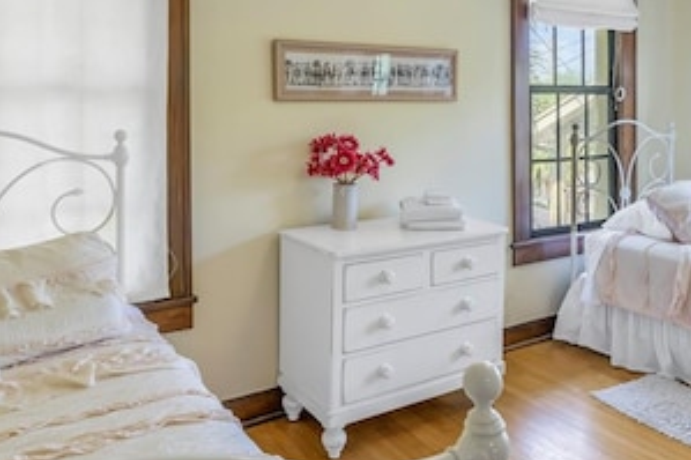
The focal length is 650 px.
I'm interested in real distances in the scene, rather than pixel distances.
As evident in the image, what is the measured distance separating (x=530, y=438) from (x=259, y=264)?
1294 mm

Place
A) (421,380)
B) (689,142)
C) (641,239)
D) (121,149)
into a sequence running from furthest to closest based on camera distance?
1. (689,142)
2. (641,239)
3. (421,380)
4. (121,149)

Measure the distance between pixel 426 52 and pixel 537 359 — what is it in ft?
5.55

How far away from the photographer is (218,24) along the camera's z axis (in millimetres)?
2561

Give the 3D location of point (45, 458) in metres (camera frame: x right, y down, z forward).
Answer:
(-0.56, 0.42, 1.36)

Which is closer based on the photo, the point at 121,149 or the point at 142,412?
the point at 142,412

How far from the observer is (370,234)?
2.72 m

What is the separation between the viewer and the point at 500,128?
3380mm

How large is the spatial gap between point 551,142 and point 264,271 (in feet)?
6.13

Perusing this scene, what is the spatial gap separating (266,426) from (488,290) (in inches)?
42.5

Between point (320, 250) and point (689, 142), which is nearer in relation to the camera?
point (320, 250)

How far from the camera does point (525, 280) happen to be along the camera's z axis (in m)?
3.62

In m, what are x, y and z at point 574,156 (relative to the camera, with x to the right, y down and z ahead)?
(1.37, -0.45, 3.74)

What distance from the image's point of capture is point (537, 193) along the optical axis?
3.63 m

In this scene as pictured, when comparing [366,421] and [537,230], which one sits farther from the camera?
[537,230]

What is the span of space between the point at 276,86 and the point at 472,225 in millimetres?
1059

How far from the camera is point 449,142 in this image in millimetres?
3220

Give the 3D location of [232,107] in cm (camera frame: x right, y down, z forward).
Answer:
(-45, -51, 265)

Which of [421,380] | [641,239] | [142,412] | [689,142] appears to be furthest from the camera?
[689,142]

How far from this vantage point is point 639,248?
10.4 ft

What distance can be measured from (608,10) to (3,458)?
359cm

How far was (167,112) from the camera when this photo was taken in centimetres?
250

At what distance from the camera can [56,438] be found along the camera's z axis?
144cm
